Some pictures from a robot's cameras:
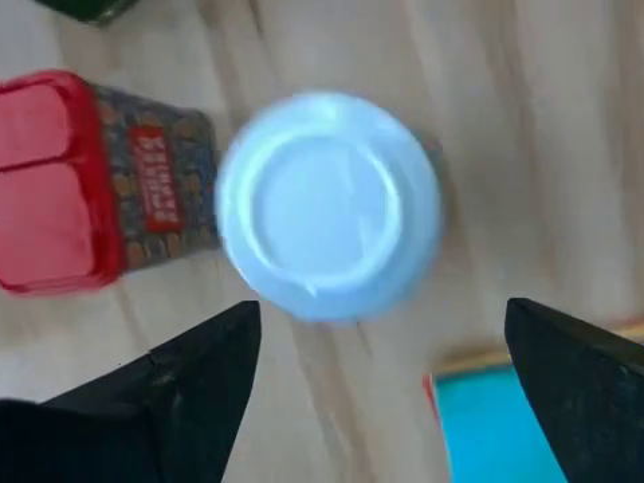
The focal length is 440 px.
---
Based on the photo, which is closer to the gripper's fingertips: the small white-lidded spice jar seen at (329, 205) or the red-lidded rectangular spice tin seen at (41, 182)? The small white-lidded spice jar
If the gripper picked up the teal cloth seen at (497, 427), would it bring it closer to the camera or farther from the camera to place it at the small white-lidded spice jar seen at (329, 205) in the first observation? Closer
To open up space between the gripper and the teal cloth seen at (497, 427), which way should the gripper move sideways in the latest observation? Left
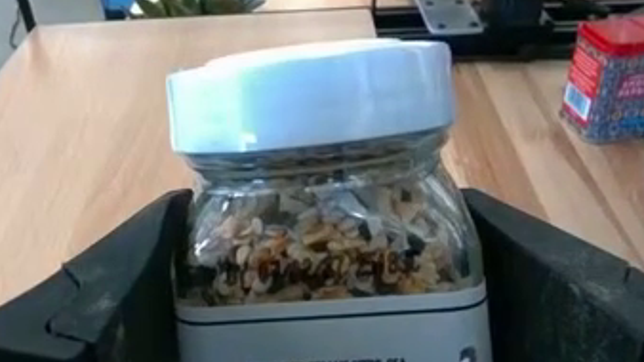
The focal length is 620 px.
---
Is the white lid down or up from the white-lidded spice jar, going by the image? Up
